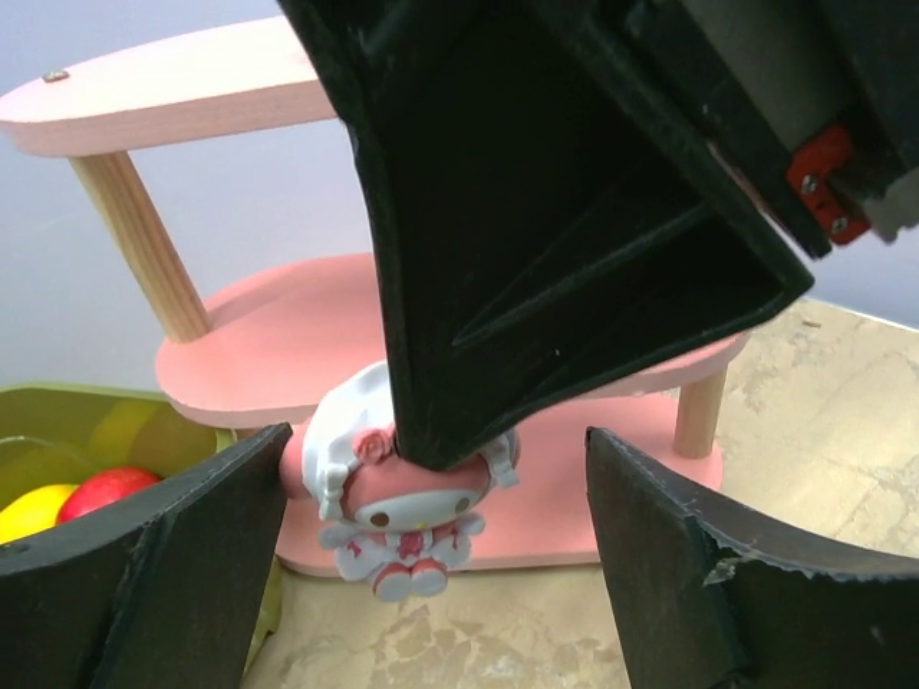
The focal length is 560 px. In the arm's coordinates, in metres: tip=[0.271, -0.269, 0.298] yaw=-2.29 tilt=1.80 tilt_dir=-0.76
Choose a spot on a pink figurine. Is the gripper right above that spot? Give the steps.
Pink figurine: at (404, 530)
Going straight down, the gripper lands at: (457, 518)
Error right in the image ≈ -0.008 m
Error up in the image ≈ -0.024 m
Image right, in the arm's axes = (cos(yaw), sin(yaw)) = (cos(-2.29), sin(-2.29)) = (-0.659, -0.752)
Image up, in the arm's axes = (-sin(yaw), cos(yaw)) = (0.752, -0.659)
Move = error right × image right + error up × image up = -0.008 × (-0.659, -0.752) + (-0.024) × (0.752, -0.659) = (-0.013, 0.022) m
New position = tip + move = (0.271, -0.269) + (-0.013, 0.022) = (0.258, -0.247) m
Distance to move = √((-0.013)² + 0.022²) = 0.026 m
Lined up (within 0.02 m)? 0.026 ≥ 0.02, so no
